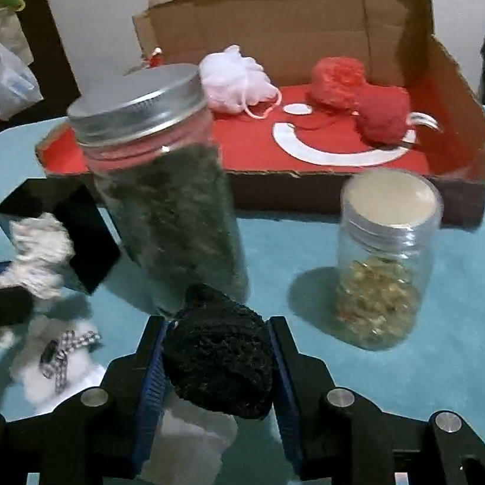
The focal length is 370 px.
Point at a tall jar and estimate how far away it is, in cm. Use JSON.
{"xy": [170, 194], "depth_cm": 14.1}
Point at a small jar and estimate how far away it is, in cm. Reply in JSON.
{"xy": [385, 260], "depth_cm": 12.6}
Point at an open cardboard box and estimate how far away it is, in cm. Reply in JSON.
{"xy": [454, 105], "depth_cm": 23.0}
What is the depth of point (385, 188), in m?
0.130
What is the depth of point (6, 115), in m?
1.256
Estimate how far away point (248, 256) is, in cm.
23.0
